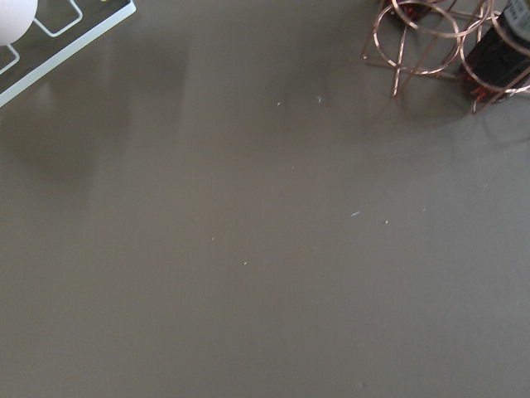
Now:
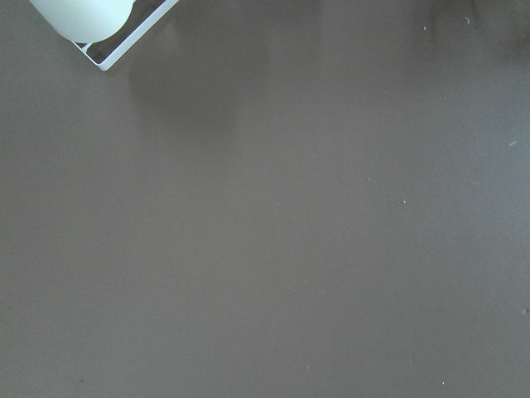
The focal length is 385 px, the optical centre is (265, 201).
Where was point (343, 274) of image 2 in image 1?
[176, 336]
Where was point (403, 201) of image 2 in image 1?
[244, 265]
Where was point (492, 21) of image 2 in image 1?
[342, 101]
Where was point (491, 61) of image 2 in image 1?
[339, 137]
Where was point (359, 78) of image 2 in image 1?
[214, 145]
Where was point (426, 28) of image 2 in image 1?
[280, 104]
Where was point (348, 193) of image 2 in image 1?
[191, 253]
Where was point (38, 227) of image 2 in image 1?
out of view
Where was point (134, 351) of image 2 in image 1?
out of view
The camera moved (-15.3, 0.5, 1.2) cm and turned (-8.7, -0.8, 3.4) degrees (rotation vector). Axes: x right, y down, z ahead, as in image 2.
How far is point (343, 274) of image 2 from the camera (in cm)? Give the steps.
Same point in image 1: (176, 336)
Lens distortion: small
Without the rotation = (176, 336) rotated by (8.7, 0.8, -3.4) degrees = (191, 278)
Disparity in x = 191 - 343 = -152 px
Pixels from centre = 191 - 265 = -74 px
Depth = (focal length * move right - pixels from centre * move ahead) / disparity = (385 * (-15.3) - (-74) * 1.2) / (-152) = (-5890.5 - (-88.8)) / (-152) = -5801.7 / (-152) = 38.2 cm
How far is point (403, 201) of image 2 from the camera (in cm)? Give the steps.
Same point in image 1: (244, 265)
Lens distortion: small
Without the rotation = (244, 265) rotated by (8.7, 0.8, -3.4) degrees = (252, 207)
Disparity in x = 252 - 403 = -151 px
Pixels from centre = 252 - 265 = -13 px
Depth = (focal length * move right - pixels from centre * move ahead) / disparity = (385 * (-15.3) - (-13) * 1.2) / (-151) = (-5890.5 - (-15.6)) / (-151) = -5874.9 / (-151) = 38.9 cm
